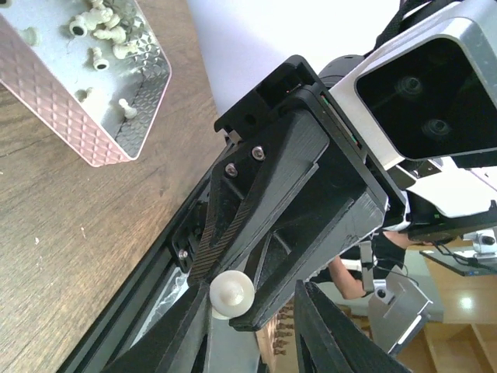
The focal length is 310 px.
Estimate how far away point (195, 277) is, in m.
0.108
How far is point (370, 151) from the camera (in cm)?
14.1
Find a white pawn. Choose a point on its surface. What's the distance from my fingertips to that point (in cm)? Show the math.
Where the fingertips would meet: pixel (253, 300), depth ≈ 9.5 cm
White pawn: pixel (130, 112), depth ≈ 36.1 cm
Forward = object depth - fingertip depth = 36.1 - 9.5 = 26.6 cm
Right of the fingertips ≈ -14.6 cm
Down from the fingertips ≈ -12.6 cm
Total distance = √(forward² + right² + down²) = √(26.6² + (-14.6)² + (-12.6)²) = 32.9 cm
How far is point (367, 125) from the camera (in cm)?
13.3
